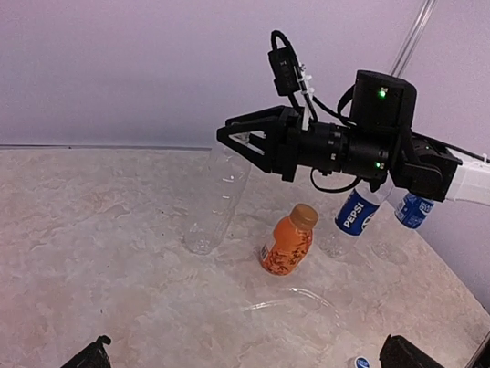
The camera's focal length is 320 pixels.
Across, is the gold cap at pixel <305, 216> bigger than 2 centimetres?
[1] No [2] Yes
2

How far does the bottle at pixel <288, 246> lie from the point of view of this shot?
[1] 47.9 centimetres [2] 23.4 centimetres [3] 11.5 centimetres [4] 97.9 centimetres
1

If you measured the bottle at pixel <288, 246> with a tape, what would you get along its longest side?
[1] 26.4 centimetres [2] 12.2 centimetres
2

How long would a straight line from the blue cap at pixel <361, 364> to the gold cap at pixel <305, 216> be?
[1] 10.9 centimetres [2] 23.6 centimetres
2

